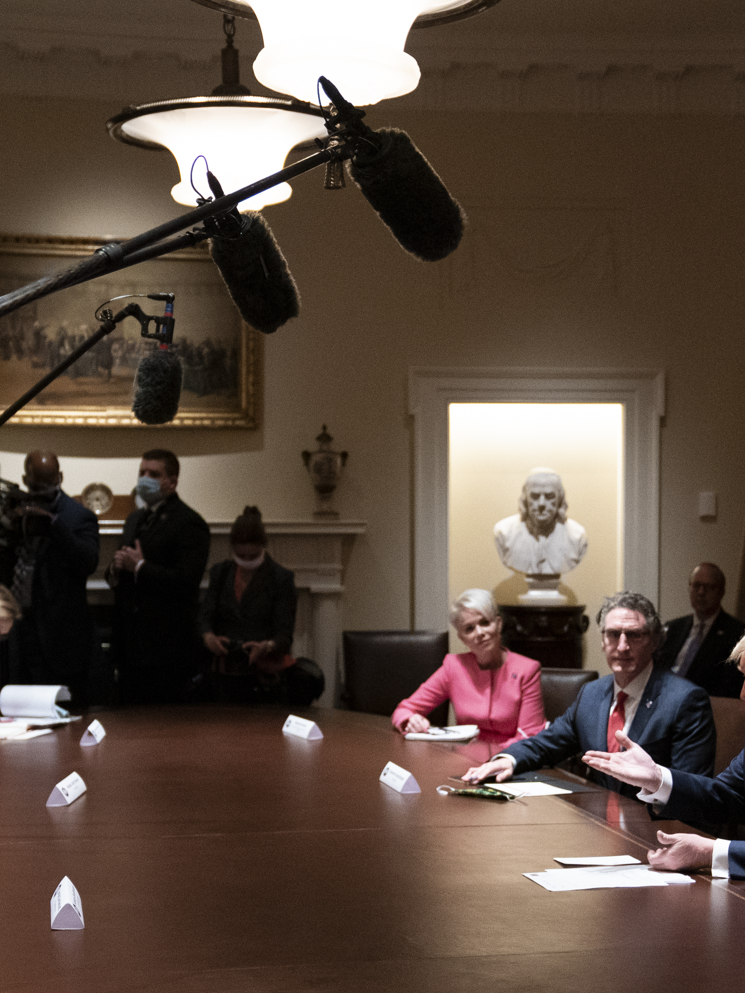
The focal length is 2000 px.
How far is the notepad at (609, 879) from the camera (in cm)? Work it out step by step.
Endpoints: (533, 880), (687, 876)
True size ≈ 35.4 cm
Size in pixels = √((687 - 533)² + (880 - 876)²) = 154 px
Depth = focal length × true size / size in pixels = 2000 × 35.4 / 154 = 459.7 cm
